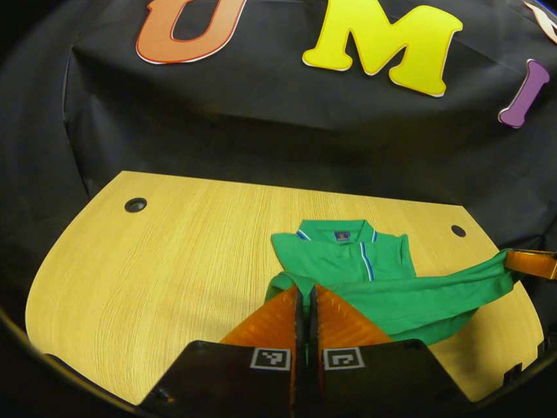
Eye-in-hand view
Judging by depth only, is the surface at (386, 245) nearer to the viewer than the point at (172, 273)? no
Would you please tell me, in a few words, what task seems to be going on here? Folding a garment
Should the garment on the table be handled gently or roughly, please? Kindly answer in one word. Gently
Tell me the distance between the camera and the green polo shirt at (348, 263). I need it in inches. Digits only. 12.6
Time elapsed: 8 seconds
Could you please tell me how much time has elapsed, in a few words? 8 seconds
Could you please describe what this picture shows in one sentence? A gripper with orange fingers is over a light wooden table where a green collared garment lies partly folded, with another orange gripper tip at the right edge and colourful letters on a black backdrop.
